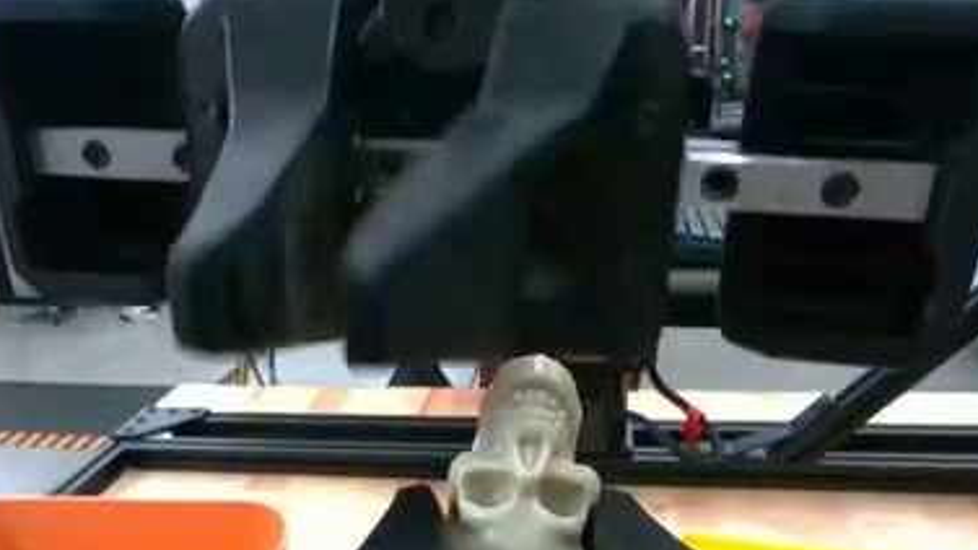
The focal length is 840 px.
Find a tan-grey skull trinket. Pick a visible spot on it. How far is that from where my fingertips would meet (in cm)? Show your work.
Where the fingertips would meet: pixel (516, 533), depth ≈ 11.0 cm
Tan-grey skull trinket: pixel (520, 525), depth ≈ 9.7 cm
Forward = object depth − fingertip depth = 9.7 − 11.0 = -1.3 cm
Right of the fingertips ≈ -0.1 cm
Down from the fingertips ≈ -0.3 cm
Distance = √(forward² + right² + down²) = √((-1.3)² + (-0.1)² + (-0.3)²) = 1.3 cm
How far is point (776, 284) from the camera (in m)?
0.16
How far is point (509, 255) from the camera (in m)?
0.11
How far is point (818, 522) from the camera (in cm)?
53.8
